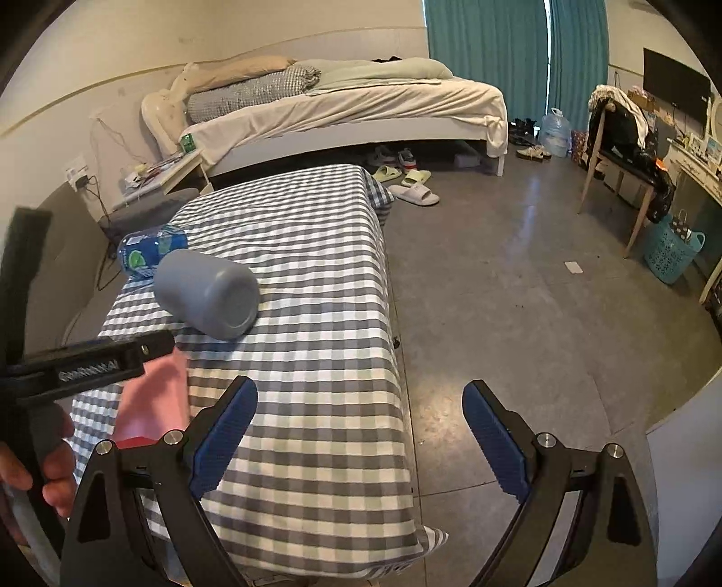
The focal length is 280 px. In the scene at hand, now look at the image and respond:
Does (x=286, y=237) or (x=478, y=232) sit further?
(x=478, y=232)

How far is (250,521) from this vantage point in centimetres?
13.2

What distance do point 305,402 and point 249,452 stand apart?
0.057m

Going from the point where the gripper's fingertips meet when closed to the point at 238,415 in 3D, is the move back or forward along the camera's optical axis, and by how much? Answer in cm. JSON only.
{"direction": "back", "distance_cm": 3.7}

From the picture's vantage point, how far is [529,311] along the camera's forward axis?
0.821 m

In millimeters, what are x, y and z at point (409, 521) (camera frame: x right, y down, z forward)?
(31, 137, 133)

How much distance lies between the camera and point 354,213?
1.163 ft

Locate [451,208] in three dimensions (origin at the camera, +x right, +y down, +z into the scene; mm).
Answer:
(451, -467, 1274)

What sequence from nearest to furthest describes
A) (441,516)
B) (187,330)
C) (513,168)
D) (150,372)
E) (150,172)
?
(150,372)
(187,330)
(441,516)
(150,172)
(513,168)

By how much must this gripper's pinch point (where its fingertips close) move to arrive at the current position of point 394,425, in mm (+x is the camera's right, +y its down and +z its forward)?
(22, 47, 48)

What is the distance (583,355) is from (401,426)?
0.854m

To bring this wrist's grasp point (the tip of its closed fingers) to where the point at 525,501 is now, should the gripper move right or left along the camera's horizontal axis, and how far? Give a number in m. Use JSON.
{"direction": "right", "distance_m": 0.040}

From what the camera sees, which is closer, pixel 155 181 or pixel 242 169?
pixel 155 181

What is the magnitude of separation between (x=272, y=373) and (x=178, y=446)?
0.491ft

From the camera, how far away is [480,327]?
812 mm

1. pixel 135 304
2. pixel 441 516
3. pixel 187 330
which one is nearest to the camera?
pixel 187 330

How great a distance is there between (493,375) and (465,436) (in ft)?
0.641

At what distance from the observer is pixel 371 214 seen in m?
0.370

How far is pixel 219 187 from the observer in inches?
63.06

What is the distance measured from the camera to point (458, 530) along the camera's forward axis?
0.451 meters

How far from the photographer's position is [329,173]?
475mm

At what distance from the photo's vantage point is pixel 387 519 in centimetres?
13.2

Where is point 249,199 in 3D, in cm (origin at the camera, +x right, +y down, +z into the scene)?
(-19.7, -18.3, 44.3)

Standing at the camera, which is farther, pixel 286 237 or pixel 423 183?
pixel 423 183

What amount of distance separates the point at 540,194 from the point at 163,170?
7.014ft

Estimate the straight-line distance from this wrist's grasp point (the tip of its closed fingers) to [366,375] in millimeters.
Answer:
75

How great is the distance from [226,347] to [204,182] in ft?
5.107
